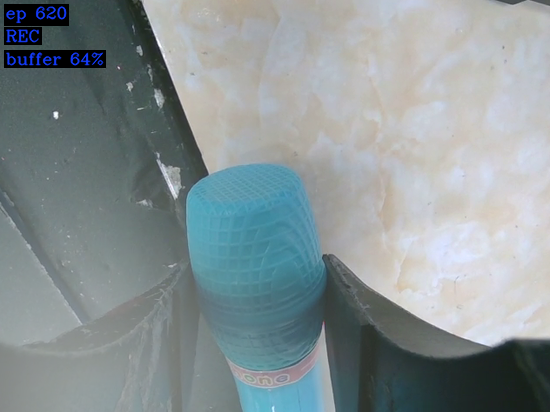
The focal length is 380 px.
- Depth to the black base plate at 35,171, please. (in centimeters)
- 12.2 cm
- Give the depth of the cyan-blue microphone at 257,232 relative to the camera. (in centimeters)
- 10.6 cm
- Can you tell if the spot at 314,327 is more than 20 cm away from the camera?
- No
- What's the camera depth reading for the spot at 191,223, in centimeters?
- 11.4 cm
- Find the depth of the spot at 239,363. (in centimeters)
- 12.4 cm
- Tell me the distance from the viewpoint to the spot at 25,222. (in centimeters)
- 12.6 cm
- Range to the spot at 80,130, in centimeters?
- 12.1 cm
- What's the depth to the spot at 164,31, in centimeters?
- 11.9 cm
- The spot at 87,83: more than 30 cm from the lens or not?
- No
